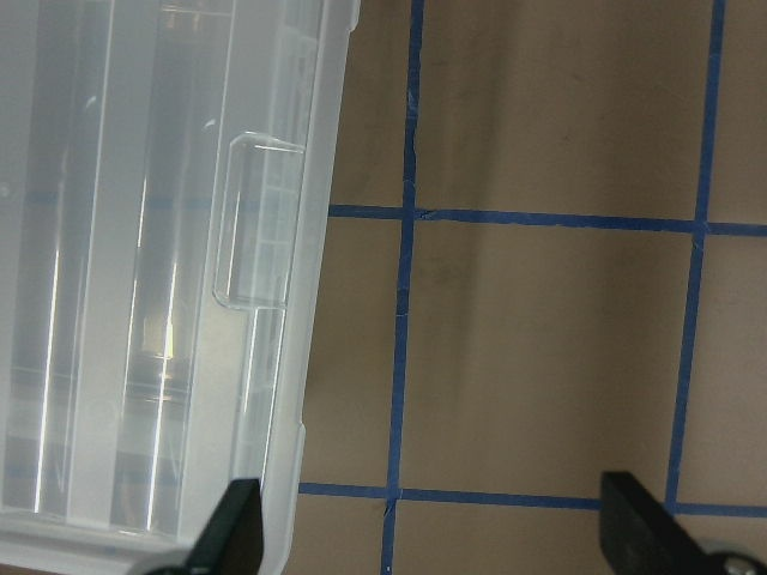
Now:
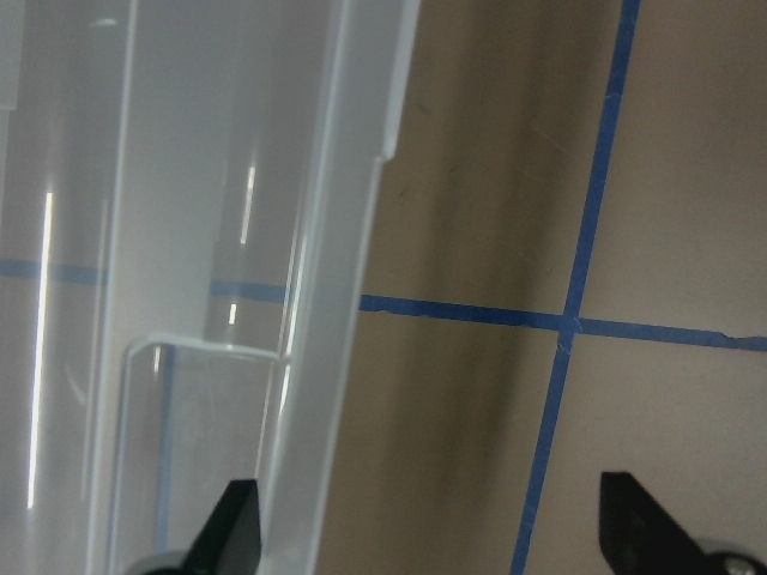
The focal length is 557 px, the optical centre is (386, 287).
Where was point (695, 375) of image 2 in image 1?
out of view
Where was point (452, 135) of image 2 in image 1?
[600, 93]
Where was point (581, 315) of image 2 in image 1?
[709, 220]
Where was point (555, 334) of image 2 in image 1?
[690, 236]
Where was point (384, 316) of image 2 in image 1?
[558, 229]
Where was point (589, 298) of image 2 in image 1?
[713, 206]
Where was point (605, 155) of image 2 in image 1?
[714, 97]
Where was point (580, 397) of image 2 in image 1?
[715, 285]
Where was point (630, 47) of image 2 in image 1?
[724, 20]
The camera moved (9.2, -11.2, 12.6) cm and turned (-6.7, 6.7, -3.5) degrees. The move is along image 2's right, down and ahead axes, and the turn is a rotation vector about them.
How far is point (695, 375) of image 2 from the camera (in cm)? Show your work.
Same point in image 1: out of view, so can't triangulate
Depth by eye ~ 36.0 cm
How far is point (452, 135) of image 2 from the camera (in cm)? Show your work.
Same point in image 1: (600, 93)
Lens distortion: small
With the camera's turn undone = (600, 93) rotated by (6.7, -6.7, 3.5) degrees = (550, 38)
Shift in x = 550 - 452 = 98 px
Pixels from centre = 550 - 386 = 164 px
Depth = (focal length * move right - pixels from centre * move ahead) / shift = (557 * 9.2 - 164 * 12.6) / 98 = (5124.4 - 2066.4) / 98 = 3058 / 98 = 31.2 cm
